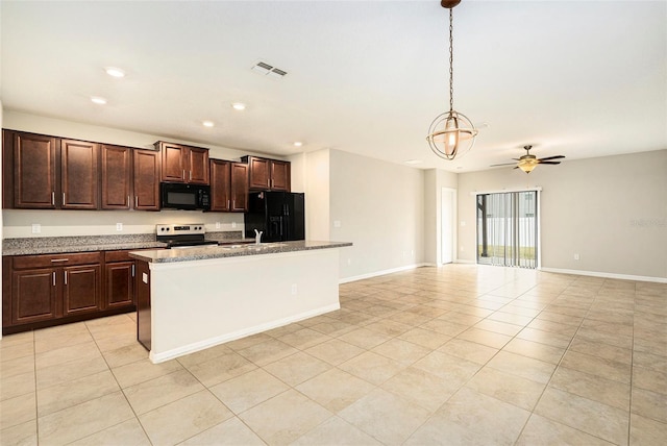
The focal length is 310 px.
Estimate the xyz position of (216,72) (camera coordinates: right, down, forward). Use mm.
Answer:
(-1075, -1381, 2887)

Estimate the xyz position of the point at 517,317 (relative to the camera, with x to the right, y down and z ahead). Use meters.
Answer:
(2.33, 1.19, 3.98)

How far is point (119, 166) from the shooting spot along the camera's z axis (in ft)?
14.4

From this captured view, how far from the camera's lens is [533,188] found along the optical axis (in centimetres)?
752

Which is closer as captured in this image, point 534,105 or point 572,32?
point 572,32

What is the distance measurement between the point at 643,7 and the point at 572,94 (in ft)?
4.87

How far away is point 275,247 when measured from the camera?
3631 mm

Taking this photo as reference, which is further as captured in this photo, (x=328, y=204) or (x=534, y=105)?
(x=328, y=204)

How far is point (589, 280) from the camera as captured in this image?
6.26 m

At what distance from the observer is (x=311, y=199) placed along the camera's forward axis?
20.4 ft

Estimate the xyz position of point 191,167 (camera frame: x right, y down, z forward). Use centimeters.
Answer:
(-226, -89, 500)

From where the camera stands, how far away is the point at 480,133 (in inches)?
193

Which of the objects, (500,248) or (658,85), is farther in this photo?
(500,248)

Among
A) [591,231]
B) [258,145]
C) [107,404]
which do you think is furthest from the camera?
[591,231]

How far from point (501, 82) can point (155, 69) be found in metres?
3.28

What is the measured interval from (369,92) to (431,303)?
3.10m

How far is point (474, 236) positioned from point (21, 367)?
8892mm

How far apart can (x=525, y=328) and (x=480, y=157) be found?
4217 millimetres

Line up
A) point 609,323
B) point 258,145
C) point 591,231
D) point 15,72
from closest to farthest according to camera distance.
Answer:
point 15,72 < point 609,323 < point 258,145 < point 591,231

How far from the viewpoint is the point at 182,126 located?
449cm

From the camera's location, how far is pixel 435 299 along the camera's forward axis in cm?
489

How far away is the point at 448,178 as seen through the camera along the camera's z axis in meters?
8.64

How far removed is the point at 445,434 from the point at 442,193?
7.23 m
